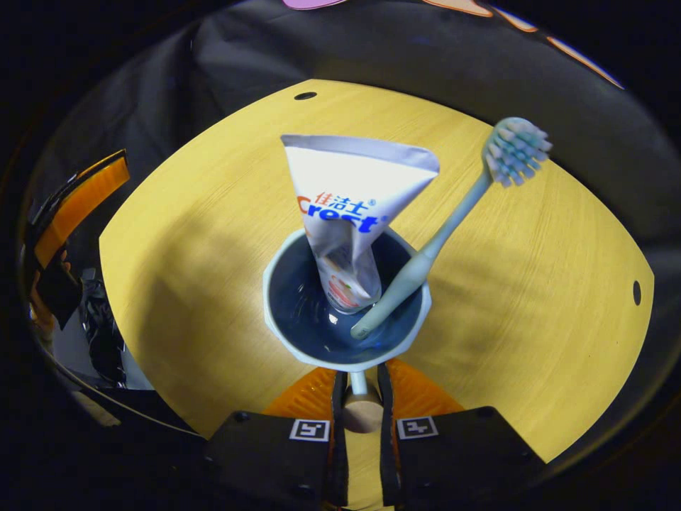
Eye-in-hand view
pixel x=259, y=145 camera range	32 cm.
distance from camera to pixel x=233, y=231	26 cm.
range to pixel x=329, y=408	7 cm.
pixel x=240, y=174 observed depth	30 cm.
lens-to-pixel x=433, y=182 distance	25 cm.
